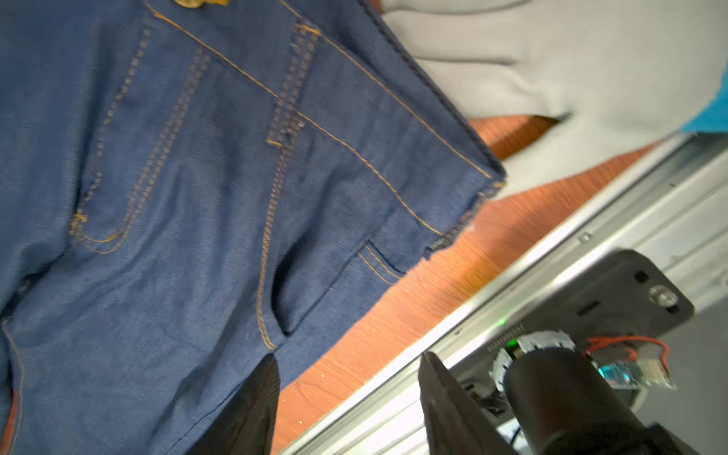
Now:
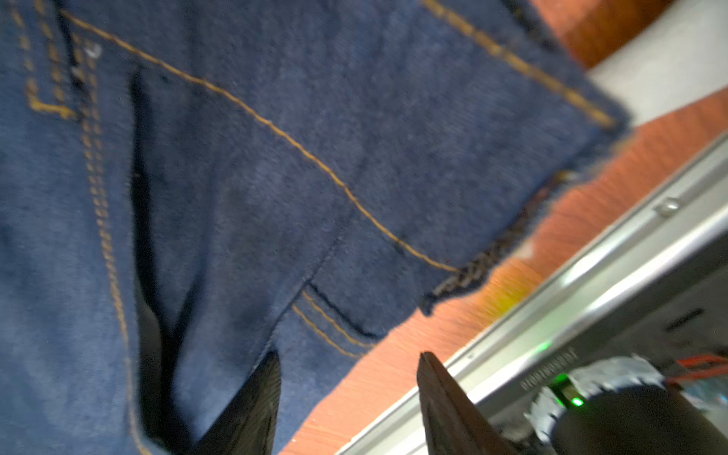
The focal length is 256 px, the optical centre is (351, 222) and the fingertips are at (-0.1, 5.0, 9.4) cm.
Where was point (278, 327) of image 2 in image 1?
[347, 266]
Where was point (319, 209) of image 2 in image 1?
[380, 202]
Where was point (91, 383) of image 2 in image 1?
[218, 294]
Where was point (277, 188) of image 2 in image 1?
[362, 190]
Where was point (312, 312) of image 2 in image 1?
[369, 256]
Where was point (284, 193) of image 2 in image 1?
[365, 193]
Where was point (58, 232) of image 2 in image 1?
[244, 197]
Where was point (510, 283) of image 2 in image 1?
[480, 268]
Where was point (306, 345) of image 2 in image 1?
[360, 279]
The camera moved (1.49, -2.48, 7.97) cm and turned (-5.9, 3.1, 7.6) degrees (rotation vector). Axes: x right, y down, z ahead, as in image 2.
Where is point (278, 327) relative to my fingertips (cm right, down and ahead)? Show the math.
Match in image 1: (347, 266)
Lens distortion: small
Corrected for the turn = (347, 266) rotated by (5.9, -3.1, -7.6) degrees = (337, 240)
Parallax in y = 240 - 327 = -87 px
Pixels from centre = 240 - 222 = 18 px
Depth = (focal length * move down - pixels from centre * move ahead) / parallax = (256 * (-2.48) - 18 * 7.97) / (-87) = (-634.88 - 143.46) / (-87) = -778.34 / (-87) = 8.9 cm
Right of the camera ≈ -2.6 cm
Down from the camera ≈ 3.4 cm
From the fingertips = (right, down, depth) - fingertips = (-2.6, 3.4, 8.9) - (-0.1, 5.0, 9.4) = (-2.5, -1.6, -0.5) cm
Between the fingers? maybe
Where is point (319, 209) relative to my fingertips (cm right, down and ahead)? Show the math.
Match in image 1: (380, 202)
Lens distortion: small
Corrected for the turn = (380, 202) rotated by (5.9, -3.1, -7.6) degrees = (362, 173)
Parallax in x = 362 - 319 = 43 px
Pixels from centre = 362 - 351 = 11 px
Depth = (focal length * move right - pixels from centre * move ahead) / parallax = (256 * 1.49 - 11 * 7.97) / 43 = (381.44 - 87.67) / 43 = 293.77 / 43 = 6.8 cm
Right of the camera = (x - centre x) * depth / focal length = (319 - 351) * 6.8 / 256 = -0.8 cm
Down from the camera = (y - centre y) * depth / focal length = (209 - 222) * 6.8 / 256 = -0.3 cm
From the fingertips = (right, down, depth) - fingertips = (-0.8, -0.3, 6.8) - (-0.1, 5.0, 9.4) = (-0.7, -5.3, -2.6) cm
Between the fingers? no
